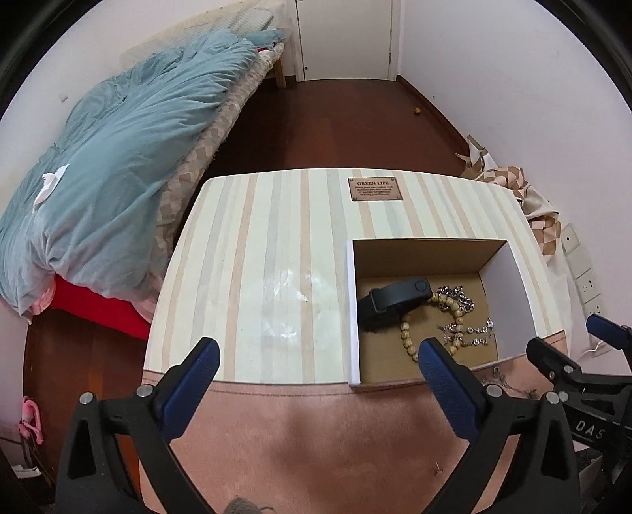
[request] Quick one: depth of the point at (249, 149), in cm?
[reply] Approximately 116.9 cm.
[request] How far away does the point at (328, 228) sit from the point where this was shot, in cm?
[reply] Depth: 30.4 cm.
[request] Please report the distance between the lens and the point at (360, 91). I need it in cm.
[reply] 155.2 cm or so.
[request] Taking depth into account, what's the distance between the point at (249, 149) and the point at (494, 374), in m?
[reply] 1.360 m or so.
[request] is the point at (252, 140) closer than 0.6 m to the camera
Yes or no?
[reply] no
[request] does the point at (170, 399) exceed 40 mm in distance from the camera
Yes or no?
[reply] yes
